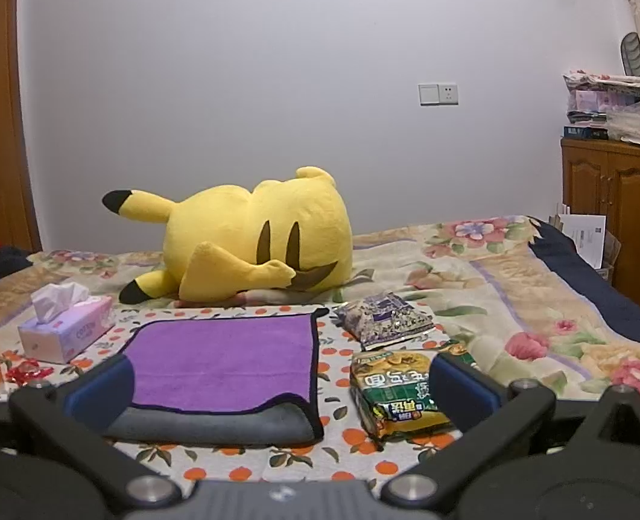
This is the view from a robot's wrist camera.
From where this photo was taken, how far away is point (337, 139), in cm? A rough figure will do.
Approximately 184 centimetres.

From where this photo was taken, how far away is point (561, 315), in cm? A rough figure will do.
Approximately 67 centimetres.

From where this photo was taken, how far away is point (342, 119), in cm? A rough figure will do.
Approximately 182 centimetres.

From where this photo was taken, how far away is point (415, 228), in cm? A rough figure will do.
Approximately 119 centimetres.

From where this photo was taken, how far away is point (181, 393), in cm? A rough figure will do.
Approximately 50 centimetres.

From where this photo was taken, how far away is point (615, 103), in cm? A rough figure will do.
Approximately 146 centimetres.

